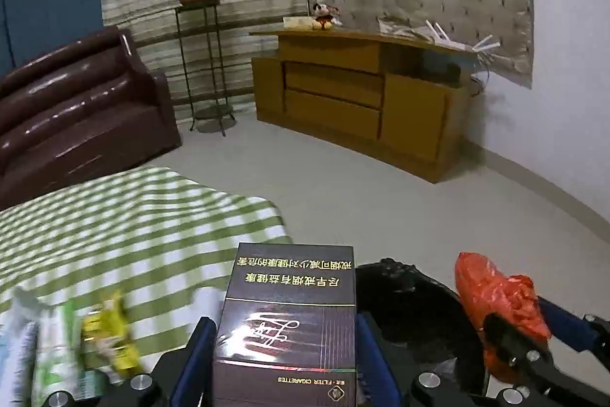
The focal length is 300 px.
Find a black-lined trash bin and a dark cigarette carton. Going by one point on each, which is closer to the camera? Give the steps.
Black-lined trash bin: at (417, 311), depth ≈ 34.1 cm
Dark cigarette carton: at (287, 345), depth ≈ 10.2 cm
Comparison: 10.2 < 34.1
Closer: dark cigarette carton
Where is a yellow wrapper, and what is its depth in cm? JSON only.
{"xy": [114, 335], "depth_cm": 16.1}
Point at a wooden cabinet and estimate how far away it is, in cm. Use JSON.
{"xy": [358, 90], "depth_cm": 135.9}
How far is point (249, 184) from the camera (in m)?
1.435
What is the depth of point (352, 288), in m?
0.114
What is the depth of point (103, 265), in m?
0.226
